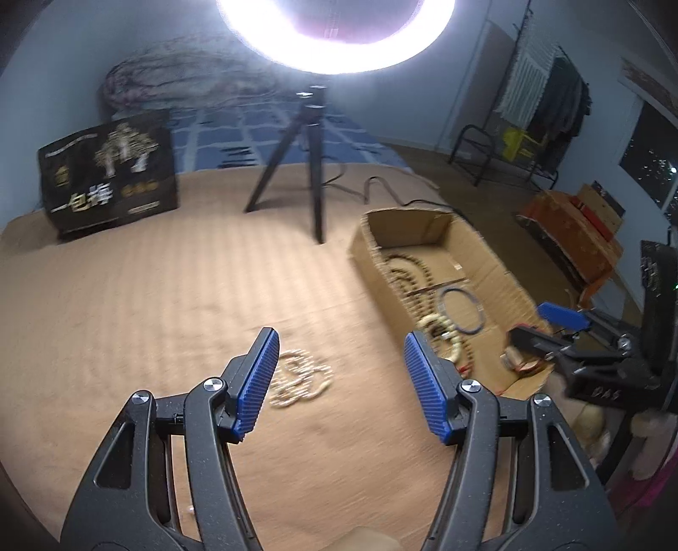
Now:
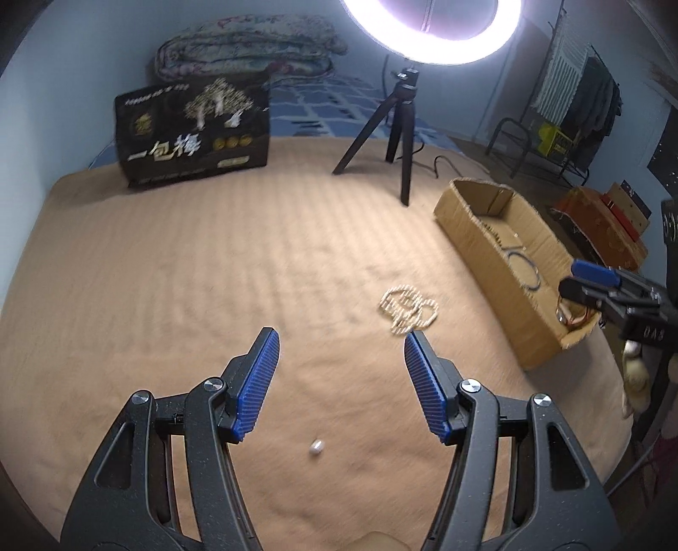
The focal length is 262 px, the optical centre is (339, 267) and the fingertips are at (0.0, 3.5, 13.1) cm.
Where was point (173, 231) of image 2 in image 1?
[86, 287]
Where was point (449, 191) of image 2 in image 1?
[359, 228]
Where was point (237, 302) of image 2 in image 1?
[130, 365]
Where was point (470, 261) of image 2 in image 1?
[384, 310]
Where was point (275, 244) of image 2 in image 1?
[167, 302]
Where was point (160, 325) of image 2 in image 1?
[74, 382]
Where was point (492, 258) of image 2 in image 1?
[400, 314]
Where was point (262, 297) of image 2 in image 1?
[149, 361]
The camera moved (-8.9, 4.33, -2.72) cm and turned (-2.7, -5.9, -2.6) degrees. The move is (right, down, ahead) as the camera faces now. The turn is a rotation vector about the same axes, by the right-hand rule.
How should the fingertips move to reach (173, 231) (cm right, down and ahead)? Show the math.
Same point in image 1: (86, 287)
Lens distortion: too large to triangulate
Depth by eye ≈ 26.2 cm
Right of the camera ≈ -19.7 cm
Down from the camera ≈ -4.3 cm
Offset = (right, down, depth) - fingertips = (-19.7, -4.3, 26.2) - (0.0, 3.5, 13.1) = (-19.7, -7.8, 13.1) cm
Would the fingertips close on that exact spot? no
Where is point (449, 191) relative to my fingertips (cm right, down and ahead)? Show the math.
Same point in image 1: (359, 228)
Lens distortion: too large to triangulate
Depth by eye ≈ 31.0 cm
Right of the camera ≈ 14.3 cm
Down from the camera ≈ -9.9 cm
Offset = (right, down, depth) - fingertips = (14.3, -9.9, 31.0) - (0.0, 3.5, 13.1) = (14.3, -13.4, 17.9) cm
Would the fingertips close on that exact spot? no
